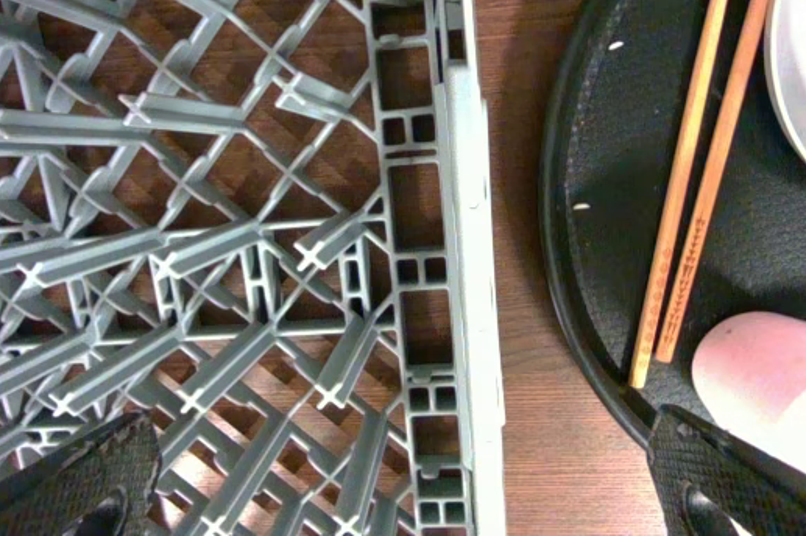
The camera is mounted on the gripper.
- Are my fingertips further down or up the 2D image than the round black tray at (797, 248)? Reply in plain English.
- The fingertips are further down in the 2D image.
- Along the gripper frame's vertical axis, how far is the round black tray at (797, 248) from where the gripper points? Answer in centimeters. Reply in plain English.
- The TCP, moving up or down in the gripper's frame to center on the round black tray at (797, 248), needs to go 3.0 centimeters down.
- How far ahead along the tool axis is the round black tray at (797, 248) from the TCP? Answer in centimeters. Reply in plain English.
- The approach depth from the fingertips to the round black tray at (797, 248) is about 14.7 centimeters.
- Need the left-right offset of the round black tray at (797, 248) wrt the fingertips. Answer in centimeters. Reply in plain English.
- The horizontal offset in the image from the tool tip to the round black tray at (797, 248) is 18.7 centimeters to the right.
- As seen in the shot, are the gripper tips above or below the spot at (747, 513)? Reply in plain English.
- The gripper tips appear above the spot at (747, 513) in the shot.
